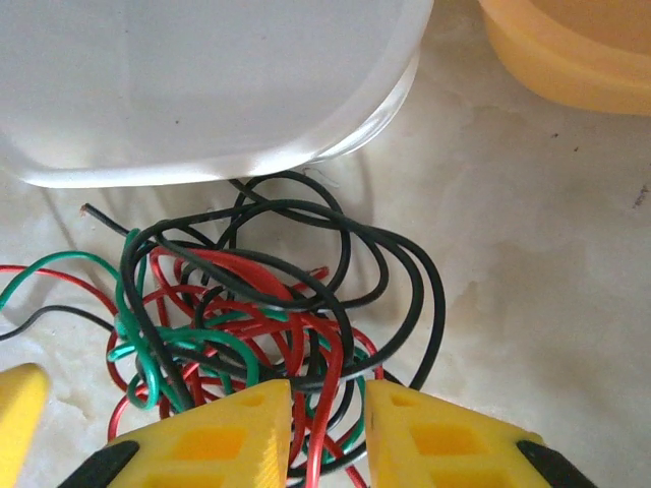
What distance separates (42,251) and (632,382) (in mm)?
280

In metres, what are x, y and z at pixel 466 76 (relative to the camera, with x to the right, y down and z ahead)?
(0.051, -0.063, 0.145)

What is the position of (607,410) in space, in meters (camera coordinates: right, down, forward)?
(0.098, 0.056, 0.138)

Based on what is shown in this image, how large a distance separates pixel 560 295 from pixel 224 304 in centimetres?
12.7

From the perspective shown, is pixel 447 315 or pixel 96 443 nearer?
pixel 447 315

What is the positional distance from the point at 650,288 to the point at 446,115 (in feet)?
0.297

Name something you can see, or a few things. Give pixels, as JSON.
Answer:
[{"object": "cables", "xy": [265, 304]}]

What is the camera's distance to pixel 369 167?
15.9 cm

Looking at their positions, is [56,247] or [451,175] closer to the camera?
[451,175]

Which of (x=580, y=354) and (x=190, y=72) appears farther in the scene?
(x=190, y=72)

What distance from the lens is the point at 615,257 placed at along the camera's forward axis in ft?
0.440

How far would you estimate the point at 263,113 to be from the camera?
17.2 cm

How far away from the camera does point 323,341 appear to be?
15.6 cm

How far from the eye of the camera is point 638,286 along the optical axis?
0.132 metres

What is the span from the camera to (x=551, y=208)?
5.48 inches

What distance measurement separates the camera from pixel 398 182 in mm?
156

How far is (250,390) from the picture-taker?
0.272 ft

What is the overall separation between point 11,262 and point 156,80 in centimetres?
14.1
